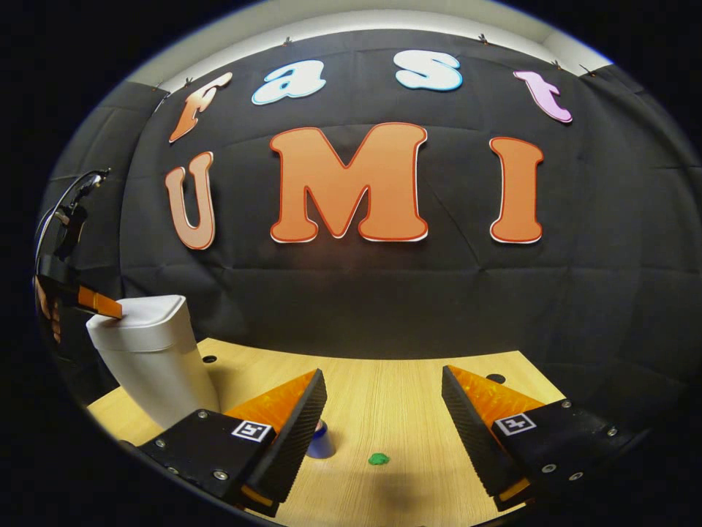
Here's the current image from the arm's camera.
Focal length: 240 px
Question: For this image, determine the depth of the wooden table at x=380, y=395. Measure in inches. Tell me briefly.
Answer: The camera sees the wooden table at x=380, y=395 at a depth of 17.8 inches.

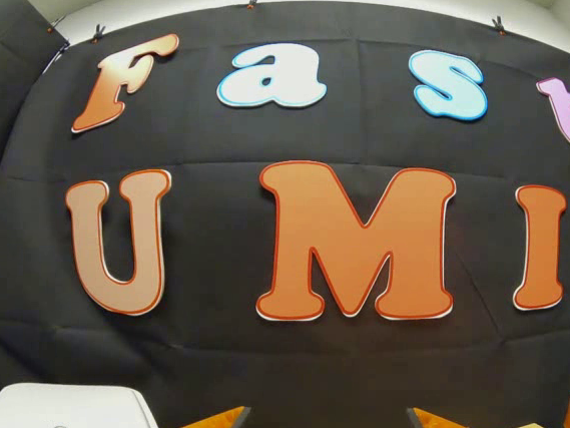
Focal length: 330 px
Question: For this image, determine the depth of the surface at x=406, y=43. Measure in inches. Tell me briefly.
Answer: The camera sees the surface at x=406, y=43 at a depth of 25.6 inches.

